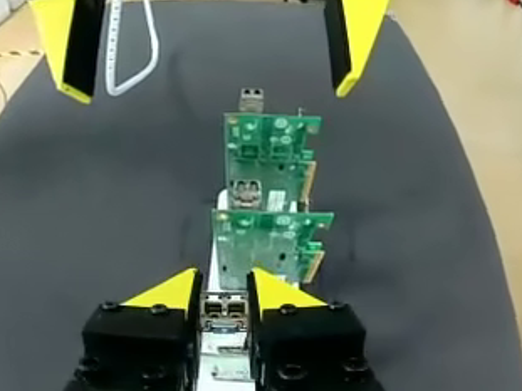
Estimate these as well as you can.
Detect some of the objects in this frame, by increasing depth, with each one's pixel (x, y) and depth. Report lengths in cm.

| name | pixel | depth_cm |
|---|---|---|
| green circuit board | [284, 245] | 20.6 |
| green circuit board | [269, 163] | 26.9 |

